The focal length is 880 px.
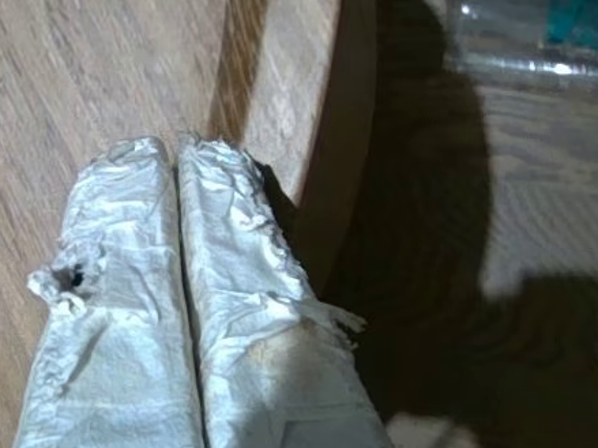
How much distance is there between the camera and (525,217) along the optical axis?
69.8 centimetres

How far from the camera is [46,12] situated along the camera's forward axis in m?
0.14

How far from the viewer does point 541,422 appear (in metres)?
0.72

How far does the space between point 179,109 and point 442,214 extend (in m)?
0.58

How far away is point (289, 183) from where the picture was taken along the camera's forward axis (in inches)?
5.05

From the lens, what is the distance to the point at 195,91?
13.5 centimetres

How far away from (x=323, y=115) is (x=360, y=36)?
0.02 metres

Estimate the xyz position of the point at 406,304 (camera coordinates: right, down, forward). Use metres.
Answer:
(0.078, 0.063, 0.717)

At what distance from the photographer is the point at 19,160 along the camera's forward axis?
138 mm

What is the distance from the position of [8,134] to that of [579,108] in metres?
0.60

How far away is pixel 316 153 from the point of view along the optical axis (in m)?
0.13

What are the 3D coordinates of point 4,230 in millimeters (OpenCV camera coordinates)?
(-48, 1, 139)

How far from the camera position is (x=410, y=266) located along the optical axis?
71.3cm

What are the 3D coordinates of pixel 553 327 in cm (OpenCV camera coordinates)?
(18.0, 7.7, 70.7)

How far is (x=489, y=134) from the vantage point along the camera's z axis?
0.69 m
